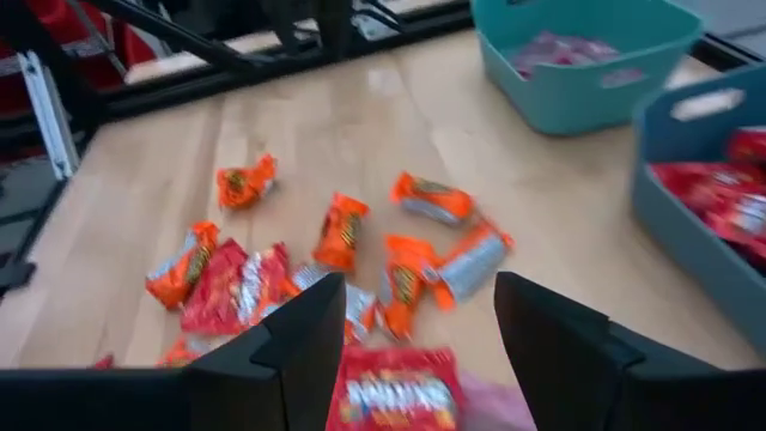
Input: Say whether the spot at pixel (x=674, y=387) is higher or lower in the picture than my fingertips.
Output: The spot at pixel (x=674, y=387) is lower in the picture.
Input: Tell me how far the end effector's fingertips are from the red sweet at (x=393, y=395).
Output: 14.4 centimeters in a straight line.
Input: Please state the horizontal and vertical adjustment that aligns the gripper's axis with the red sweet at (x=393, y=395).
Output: Move 0.6 centimeters left and 12.0 centimeters down.
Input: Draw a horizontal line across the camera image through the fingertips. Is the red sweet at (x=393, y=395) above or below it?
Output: In the camera image, the red sweet at (x=393, y=395) is below the fingertips.
